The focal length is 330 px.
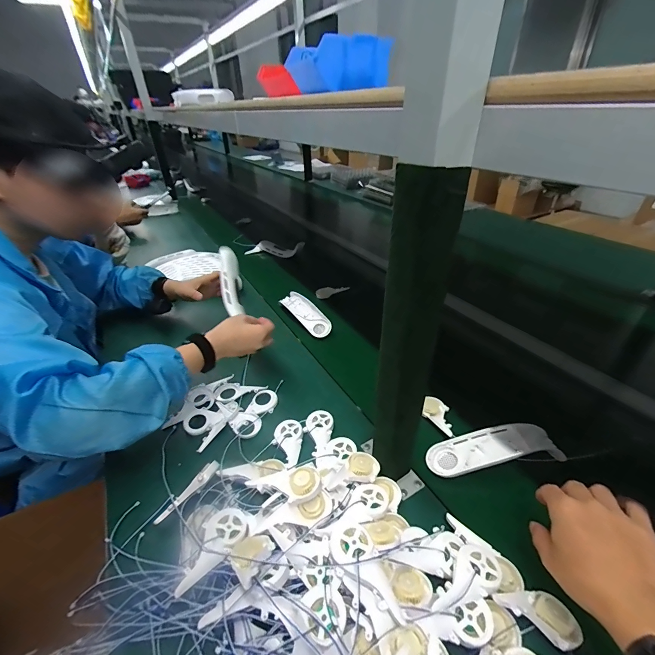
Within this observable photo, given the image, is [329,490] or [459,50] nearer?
[459,50]

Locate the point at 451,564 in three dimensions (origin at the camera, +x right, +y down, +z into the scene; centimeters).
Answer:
(13.4, 25.6, 35.6)

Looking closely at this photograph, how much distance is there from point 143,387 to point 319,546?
307 mm

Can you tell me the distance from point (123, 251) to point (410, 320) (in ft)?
3.584

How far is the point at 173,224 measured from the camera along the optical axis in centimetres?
160.1

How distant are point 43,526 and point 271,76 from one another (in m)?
0.997

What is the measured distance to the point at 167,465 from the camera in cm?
49.2

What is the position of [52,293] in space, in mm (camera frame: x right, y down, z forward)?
(-482, -59, 577)

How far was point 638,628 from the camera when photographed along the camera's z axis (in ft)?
0.715

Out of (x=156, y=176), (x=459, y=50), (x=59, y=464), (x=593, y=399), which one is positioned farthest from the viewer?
(x=156, y=176)

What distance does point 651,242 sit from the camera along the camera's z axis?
6.655 feet

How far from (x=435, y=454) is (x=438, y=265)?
1.038 ft

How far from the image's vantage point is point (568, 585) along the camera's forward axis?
274mm

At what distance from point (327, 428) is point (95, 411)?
0.317 meters

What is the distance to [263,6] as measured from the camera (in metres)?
1.944

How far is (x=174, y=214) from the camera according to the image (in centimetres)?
174.0

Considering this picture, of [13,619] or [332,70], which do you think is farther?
[13,619]

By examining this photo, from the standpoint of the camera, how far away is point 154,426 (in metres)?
0.466

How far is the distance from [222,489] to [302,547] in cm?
15.0

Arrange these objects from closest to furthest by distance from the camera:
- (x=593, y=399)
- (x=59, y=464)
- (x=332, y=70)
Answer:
(x=332, y=70) < (x=593, y=399) < (x=59, y=464)

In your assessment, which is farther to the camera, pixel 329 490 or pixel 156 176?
pixel 156 176

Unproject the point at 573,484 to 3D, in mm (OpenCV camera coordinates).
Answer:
(262, 168, 351)

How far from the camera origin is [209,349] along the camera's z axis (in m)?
0.550
